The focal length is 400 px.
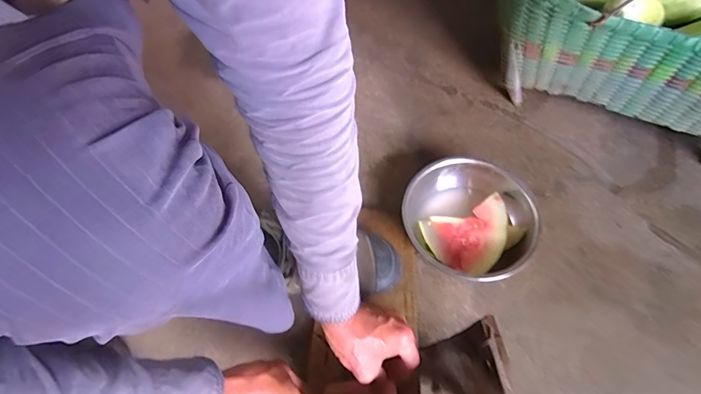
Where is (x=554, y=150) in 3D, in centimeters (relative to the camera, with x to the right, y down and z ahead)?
(35.3, -8.1, 69.3)

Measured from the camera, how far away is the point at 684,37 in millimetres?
527

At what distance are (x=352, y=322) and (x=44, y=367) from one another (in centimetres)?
26.8

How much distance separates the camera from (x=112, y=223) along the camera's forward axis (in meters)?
0.141

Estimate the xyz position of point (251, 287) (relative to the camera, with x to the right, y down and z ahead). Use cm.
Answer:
(-9.8, 8.9, 39.4)

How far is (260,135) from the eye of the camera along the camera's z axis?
0.339 metres

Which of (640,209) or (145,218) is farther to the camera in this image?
(640,209)

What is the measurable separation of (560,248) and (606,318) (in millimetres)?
111

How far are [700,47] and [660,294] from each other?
0.337 m

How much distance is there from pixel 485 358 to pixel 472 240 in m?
0.181

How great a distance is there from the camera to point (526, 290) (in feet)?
1.904

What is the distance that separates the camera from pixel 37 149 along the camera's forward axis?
134mm

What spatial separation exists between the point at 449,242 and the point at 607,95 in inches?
14.19

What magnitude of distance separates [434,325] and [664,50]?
495mm

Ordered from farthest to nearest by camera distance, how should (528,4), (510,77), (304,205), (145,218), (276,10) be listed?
(510,77) → (528,4) → (304,205) → (276,10) → (145,218)

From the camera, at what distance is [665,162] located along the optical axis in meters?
0.678

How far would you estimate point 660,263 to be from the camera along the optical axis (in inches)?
23.29

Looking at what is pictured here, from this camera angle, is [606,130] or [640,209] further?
[606,130]

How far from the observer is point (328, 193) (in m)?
0.344

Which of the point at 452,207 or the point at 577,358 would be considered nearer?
the point at 577,358

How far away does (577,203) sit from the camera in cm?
64.3

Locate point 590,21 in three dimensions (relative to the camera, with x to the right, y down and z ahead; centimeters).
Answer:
(33.1, -24.3, 55.3)

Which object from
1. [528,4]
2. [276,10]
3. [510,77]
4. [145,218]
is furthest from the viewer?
[510,77]
